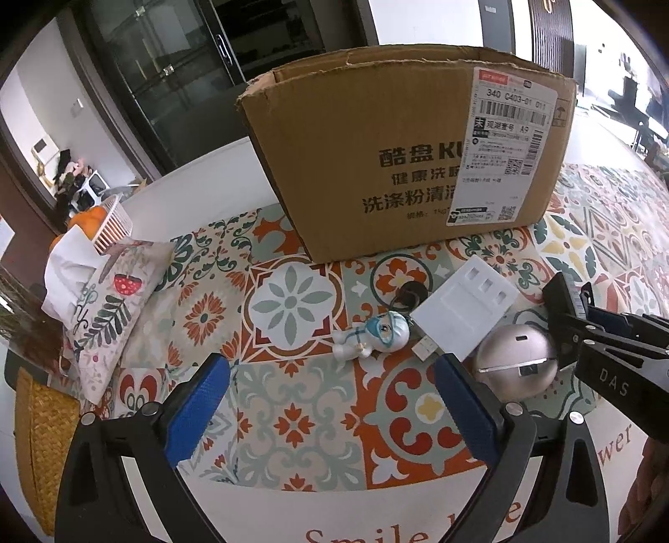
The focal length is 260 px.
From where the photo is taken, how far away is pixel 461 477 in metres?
0.113

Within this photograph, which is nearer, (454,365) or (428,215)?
(454,365)

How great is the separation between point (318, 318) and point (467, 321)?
11.1 centimetres

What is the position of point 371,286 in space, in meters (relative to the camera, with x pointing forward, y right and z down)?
(0.205, 0.032, 0.002)

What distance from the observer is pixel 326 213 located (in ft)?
0.574

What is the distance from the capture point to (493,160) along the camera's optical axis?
137 mm

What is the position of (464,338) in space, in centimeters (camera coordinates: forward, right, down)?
(14.8, 8.6, 3.5)

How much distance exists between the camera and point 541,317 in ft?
0.498

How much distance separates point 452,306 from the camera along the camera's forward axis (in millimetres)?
161

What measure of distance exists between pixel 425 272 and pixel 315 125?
0.458 ft

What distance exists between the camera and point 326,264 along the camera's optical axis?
22.9 centimetres

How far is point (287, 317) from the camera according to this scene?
20.8cm

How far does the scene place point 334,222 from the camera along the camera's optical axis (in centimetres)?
18.3

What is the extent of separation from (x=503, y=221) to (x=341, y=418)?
20.9 centimetres

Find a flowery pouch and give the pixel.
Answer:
(104, 309)

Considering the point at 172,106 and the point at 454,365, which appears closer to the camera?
the point at 454,365

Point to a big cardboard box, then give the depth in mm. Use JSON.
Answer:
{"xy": [376, 167], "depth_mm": 145}

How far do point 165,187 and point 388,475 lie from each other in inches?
24.85

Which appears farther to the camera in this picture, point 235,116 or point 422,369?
point 235,116

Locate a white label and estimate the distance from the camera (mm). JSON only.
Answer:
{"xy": [505, 145], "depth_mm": 126}

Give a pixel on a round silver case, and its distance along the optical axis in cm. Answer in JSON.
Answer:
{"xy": [517, 361], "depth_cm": 11.9}

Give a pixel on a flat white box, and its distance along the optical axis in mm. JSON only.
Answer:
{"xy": [463, 311], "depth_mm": 157}
